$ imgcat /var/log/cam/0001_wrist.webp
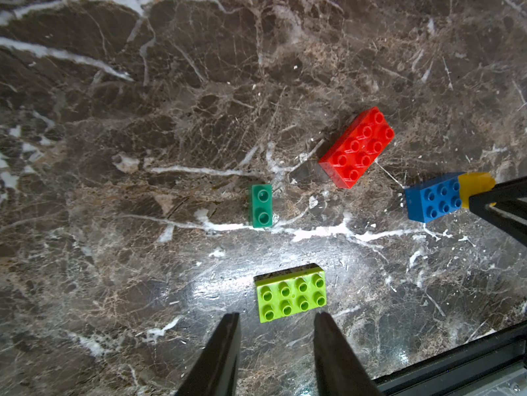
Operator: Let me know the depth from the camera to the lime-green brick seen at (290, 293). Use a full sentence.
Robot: From where the picture was taken, the lime-green brick seen at (290, 293) is about 18.9 centimeters away.
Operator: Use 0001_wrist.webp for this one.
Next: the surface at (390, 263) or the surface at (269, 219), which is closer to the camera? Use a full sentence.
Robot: Checking the surface at (390, 263) against the surface at (269, 219), the one with less depth is the surface at (269, 219).
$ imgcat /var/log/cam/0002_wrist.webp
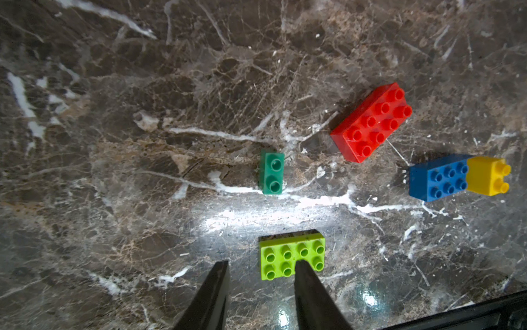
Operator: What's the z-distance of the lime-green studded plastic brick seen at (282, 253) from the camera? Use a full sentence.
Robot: In camera coordinates, the lime-green studded plastic brick seen at (282, 253) has a depth of 17.0 centimeters.
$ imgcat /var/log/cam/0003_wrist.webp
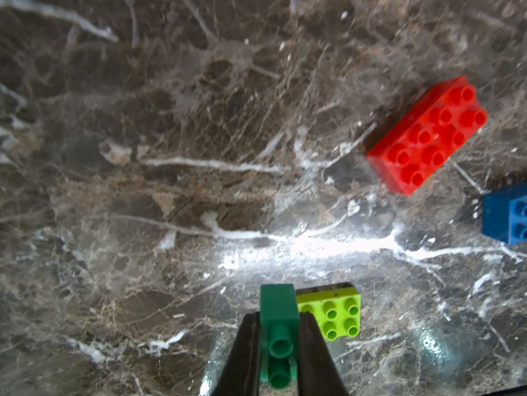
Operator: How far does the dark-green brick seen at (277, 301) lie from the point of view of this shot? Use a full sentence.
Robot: The depth of the dark-green brick seen at (277, 301) is 9.0 centimeters.
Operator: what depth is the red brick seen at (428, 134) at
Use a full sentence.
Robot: The estimated depth of the red brick seen at (428, 134) from the camera is 12.1 centimeters.
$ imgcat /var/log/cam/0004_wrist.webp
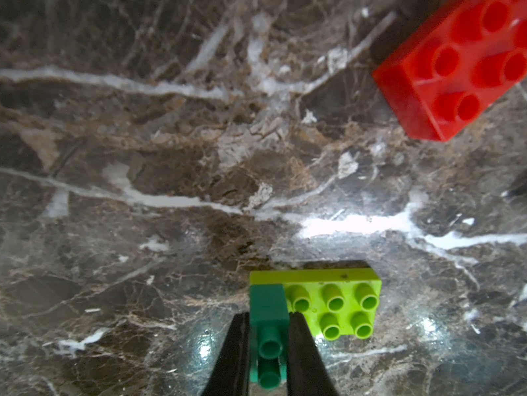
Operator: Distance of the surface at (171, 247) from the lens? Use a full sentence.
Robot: In this image, the depth of the surface at (171, 247) is roughly 10.4 centimeters.
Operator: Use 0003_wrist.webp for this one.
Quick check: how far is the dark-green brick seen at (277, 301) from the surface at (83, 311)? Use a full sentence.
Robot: The estimated distance from the surface at (83, 311) to the dark-green brick seen at (277, 301) is 14.1 centimeters.
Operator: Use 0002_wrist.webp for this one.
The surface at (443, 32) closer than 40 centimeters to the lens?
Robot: Yep.
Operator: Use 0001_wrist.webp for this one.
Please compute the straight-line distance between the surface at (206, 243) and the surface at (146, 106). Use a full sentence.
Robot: Going straight from the surface at (206, 243) to the surface at (146, 106) covers 10.5 centimeters.
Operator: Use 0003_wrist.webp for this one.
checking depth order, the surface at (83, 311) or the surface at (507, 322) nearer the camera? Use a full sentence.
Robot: When the surface at (83, 311) and the surface at (507, 322) are compared by distance to the camera, the closer is the surface at (83, 311).
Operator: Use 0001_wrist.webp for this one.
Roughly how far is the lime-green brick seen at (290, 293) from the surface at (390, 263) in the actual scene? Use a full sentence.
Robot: The vector from the lime-green brick seen at (290, 293) to the surface at (390, 263) has a length of 11.8 centimeters.
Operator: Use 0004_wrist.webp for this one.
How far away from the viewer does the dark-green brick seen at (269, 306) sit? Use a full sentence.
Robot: The dark-green brick seen at (269, 306) appears at a camera distance of 8.9 centimeters.
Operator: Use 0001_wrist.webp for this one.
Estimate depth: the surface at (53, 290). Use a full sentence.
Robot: The estimated depth of the surface at (53, 290) from the camera is 16.4 centimeters.
